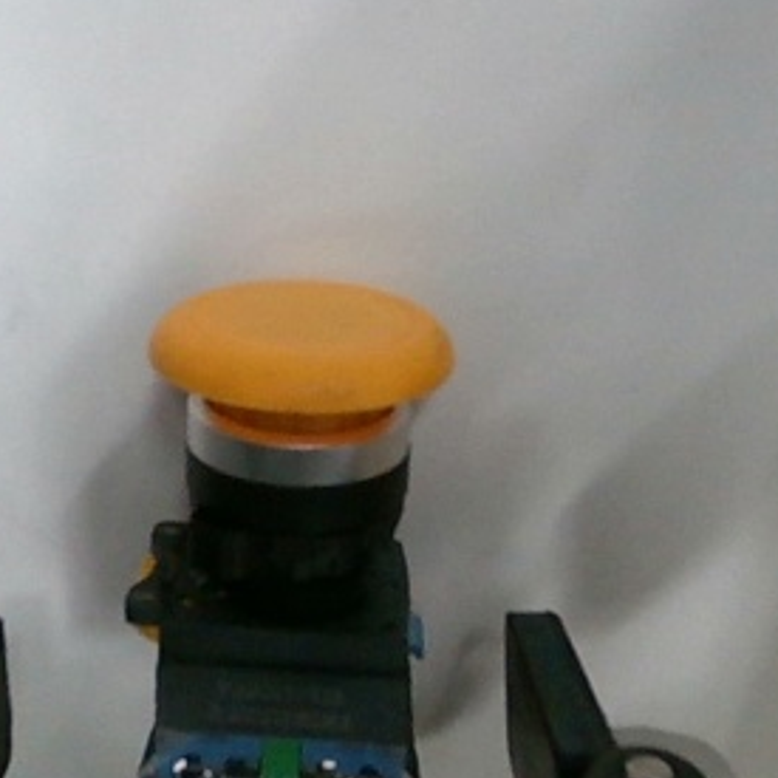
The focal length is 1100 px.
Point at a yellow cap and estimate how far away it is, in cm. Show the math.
Pixel: (281, 349)
Edge pixels: (151, 355), (451, 355)
Span in the image = 451 - 151 = 300 px
Actual span: about 3.8 cm
Distance from the camera = focal length * actual span / span in the image = 1100 * 3.8 / 300 = 13.9 cm
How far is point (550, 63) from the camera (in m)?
0.151
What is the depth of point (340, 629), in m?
0.140
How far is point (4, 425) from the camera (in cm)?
16.5
